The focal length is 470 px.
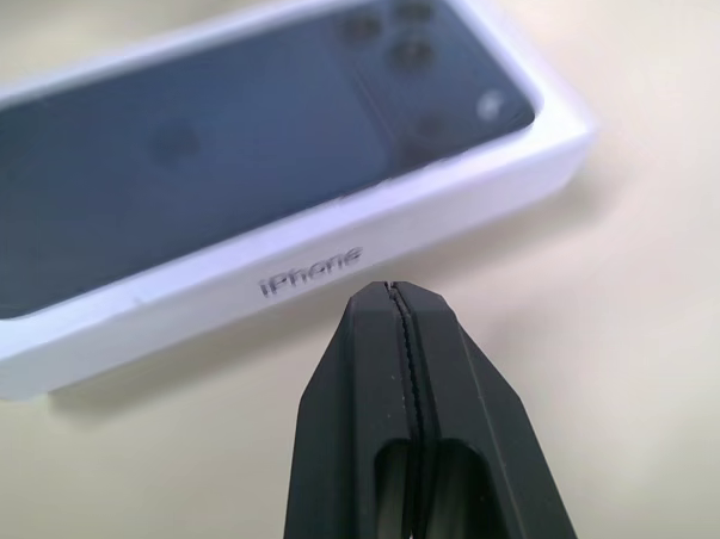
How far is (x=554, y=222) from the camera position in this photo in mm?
130

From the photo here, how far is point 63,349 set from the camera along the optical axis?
0.10m

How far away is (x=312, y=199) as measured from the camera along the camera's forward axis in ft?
0.36

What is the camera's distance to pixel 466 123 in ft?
0.40

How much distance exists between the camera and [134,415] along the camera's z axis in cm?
11.3

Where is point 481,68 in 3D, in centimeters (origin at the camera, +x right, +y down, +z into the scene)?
(3.4, -5.6, 13.0)

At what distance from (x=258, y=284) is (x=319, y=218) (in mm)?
21

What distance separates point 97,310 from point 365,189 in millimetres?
66

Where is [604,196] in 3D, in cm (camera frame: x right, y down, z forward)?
(6.9, -2.1, 13.3)

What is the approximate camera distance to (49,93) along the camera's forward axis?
128 mm

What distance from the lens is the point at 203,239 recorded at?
0.343 ft

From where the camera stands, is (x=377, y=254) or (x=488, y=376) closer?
(x=488, y=376)

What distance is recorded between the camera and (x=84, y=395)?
0.12 m

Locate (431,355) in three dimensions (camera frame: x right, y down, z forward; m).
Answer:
(0.010, 0.012, 0.068)

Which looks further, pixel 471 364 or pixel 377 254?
pixel 377 254

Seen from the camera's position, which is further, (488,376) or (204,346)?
(204,346)

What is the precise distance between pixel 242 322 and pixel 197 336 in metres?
0.01

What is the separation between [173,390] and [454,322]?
0.251 ft

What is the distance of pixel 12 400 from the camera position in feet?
0.36

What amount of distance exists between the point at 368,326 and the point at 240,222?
0.160 ft
